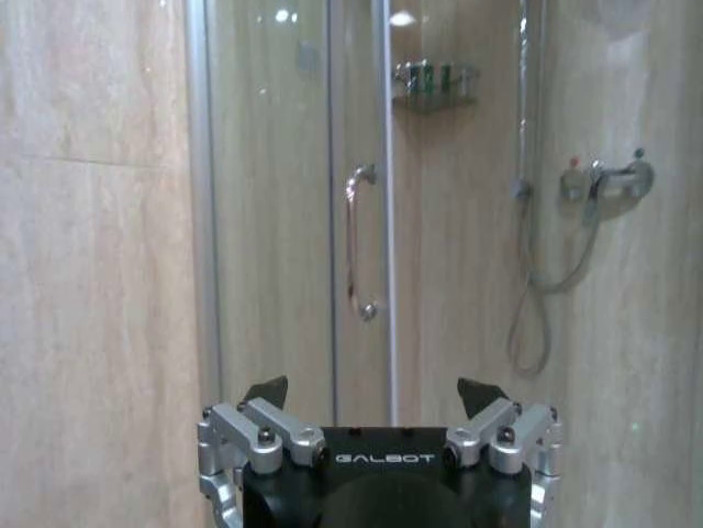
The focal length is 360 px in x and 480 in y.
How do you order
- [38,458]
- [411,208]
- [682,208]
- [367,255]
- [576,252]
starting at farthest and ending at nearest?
[411,208] > [576,252] > [682,208] > [38,458] > [367,255]

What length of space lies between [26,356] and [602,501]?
4.295 feet

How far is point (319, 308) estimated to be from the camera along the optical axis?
49.9 centimetres

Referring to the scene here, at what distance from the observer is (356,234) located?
45.3 cm

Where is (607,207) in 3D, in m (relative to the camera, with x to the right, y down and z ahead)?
(0.663, -0.126, 0.922)

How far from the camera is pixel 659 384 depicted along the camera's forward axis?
0.867m

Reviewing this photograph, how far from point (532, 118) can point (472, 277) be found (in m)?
0.404

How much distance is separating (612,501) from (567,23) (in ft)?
3.209

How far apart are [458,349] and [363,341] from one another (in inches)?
33.43

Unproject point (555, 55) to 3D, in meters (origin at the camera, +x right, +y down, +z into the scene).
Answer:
(0.562, -0.455, 0.988)

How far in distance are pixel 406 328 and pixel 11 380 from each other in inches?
41.14

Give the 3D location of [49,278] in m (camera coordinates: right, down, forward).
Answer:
(-0.486, 0.009, 0.560)

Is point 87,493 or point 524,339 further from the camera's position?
point 524,339

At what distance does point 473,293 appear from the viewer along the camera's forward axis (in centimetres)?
118.6

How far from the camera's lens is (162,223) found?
2.211ft

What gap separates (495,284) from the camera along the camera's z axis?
3.726 feet

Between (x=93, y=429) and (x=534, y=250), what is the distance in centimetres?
111.0

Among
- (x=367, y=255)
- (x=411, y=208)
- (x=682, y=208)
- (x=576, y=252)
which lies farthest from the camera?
(x=411, y=208)

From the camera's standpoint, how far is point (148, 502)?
0.680m

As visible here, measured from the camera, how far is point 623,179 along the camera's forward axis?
882mm

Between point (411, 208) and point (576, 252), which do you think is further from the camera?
point (411, 208)

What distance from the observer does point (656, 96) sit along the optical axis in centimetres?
84.8

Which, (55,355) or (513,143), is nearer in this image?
(55,355)
